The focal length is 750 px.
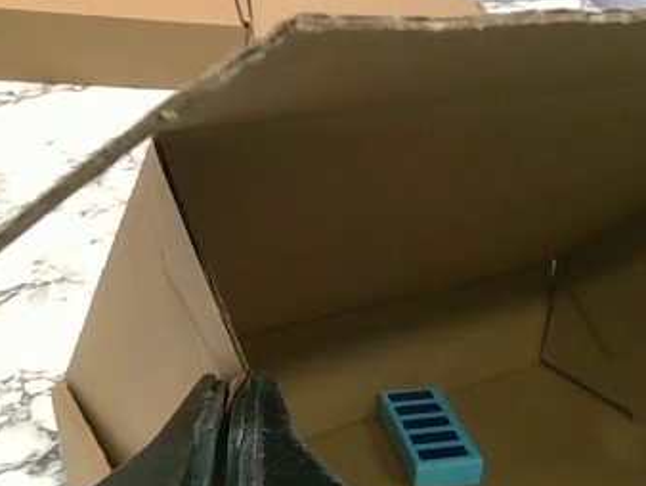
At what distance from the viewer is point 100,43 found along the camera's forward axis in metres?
0.468

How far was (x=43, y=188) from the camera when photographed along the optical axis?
412 millimetres

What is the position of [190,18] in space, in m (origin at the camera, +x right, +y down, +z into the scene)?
(-0.084, -0.140, 0.477)

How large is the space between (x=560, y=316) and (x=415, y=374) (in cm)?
8.4

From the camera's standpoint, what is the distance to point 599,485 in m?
0.313

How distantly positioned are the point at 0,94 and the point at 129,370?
323 mm

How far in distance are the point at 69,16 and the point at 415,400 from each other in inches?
12.08

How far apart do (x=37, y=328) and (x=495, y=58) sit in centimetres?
26.8

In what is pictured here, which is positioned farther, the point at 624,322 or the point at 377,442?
the point at 624,322

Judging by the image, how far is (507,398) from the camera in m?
0.360

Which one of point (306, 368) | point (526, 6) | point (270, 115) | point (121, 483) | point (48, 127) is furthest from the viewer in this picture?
point (526, 6)

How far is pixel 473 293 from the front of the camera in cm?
35.5

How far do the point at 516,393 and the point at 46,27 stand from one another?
34.2 centimetres

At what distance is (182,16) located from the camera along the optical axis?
47.7cm

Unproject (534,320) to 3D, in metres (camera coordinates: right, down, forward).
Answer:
(0.104, 0.039, 0.378)

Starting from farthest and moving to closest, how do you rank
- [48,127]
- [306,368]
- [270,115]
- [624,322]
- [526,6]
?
[526,6] > [48,127] > [624,322] > [306,368] > [270,115]

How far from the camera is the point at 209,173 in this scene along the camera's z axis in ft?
0.554

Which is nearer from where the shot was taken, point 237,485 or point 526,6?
point 237,485

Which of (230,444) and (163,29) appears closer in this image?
(230,444)

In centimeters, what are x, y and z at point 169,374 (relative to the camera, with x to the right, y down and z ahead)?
(-3.7, 3.1, 17.4)

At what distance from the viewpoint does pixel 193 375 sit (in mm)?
160

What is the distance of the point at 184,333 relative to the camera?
0.159 metres
